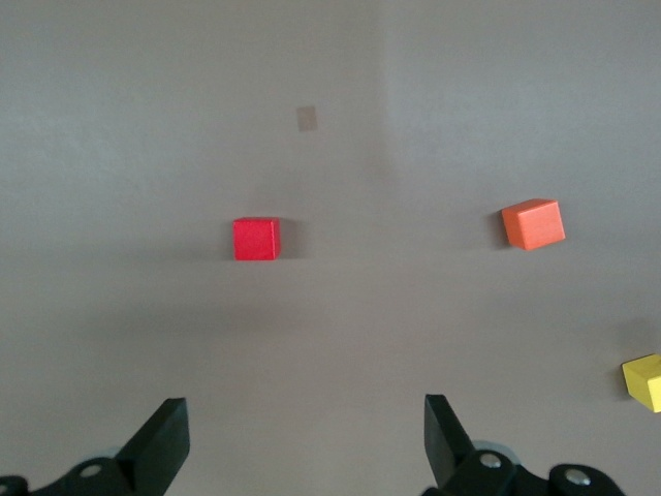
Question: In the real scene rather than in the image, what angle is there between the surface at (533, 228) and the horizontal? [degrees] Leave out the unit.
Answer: 0

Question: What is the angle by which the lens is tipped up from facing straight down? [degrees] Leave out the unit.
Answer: 9

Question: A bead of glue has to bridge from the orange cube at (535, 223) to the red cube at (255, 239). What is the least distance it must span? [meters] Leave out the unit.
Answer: 0.279

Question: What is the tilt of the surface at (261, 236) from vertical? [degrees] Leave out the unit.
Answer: 85

